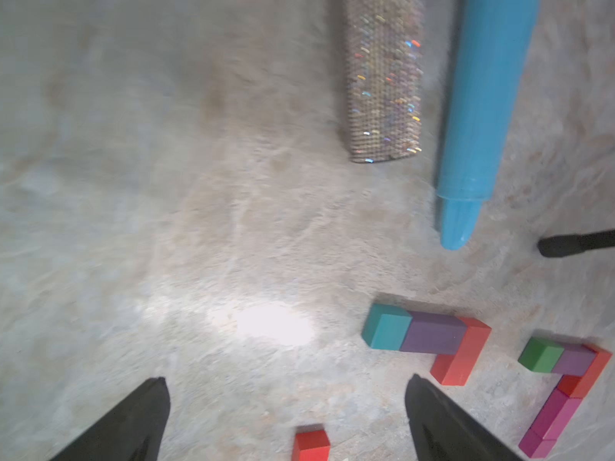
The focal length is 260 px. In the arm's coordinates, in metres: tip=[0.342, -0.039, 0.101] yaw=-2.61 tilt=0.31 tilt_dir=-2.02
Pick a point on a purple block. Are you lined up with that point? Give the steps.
Purple block: pixel (574, 359)
Where the gripper would land: (255, 280)
Error right in the image ≈ 0.331 m
Error up in the image ≈ -0.116 m
Image right, in the arm's axes = (cos(yaw), sin(yaw)) = (cos(-2.61), sin(-2.61)) = (-0.862, -0.507)
Image up, in the arm's axes = (-sin(yaw), cos(yaw)) = (0.507, -0.862)
Move = error right × image right + error up × image up = 0.331 × (-0.862, -0.507) + (-0.116) × (0.507, -0.862) = (-0.344, -0.068) m
New position = tip + move = (0.342, -0.039) + (-0.344, -0.068) = (-0.002, -0.107) m
Distance to move = √((-0.344)² + (-0.068)²) = 0.351 m
Lined up (within 0.02 m)? 0.351 ≥ 0.02, so no
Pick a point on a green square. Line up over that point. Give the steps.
Green square: pixel (540, 353)
Where the gripper would land: (255, 280)
Error right in the image ≈ 0.278 m
Error up in the image ≈ -0.099 m
Image right, in the arm's axes = (cos(yaw), sin(yaw)) = (cos(-2.61), sin(-2.61)) = (-0.862, -0.507)
Image up, in the arm's axes = (-sin(yaw), cos(yaw)) = (0.507, -0.862)
Move = error right × image right + error up × image up = 0.278 × (-0.862, -0.507) + (-0.099) × (0.507, -0.862) = (-0.290, -0.056) m
New position = tip + move = (0.342, -0.039) + (-0.290, -0.056) = (0.052, -0.095) m
Distance to move = √((-0.290)² + (-0.056)²) = 0.295 m
Lined up to begin with (within 0.02 m)? 0.295 ≥ 0.02, so no
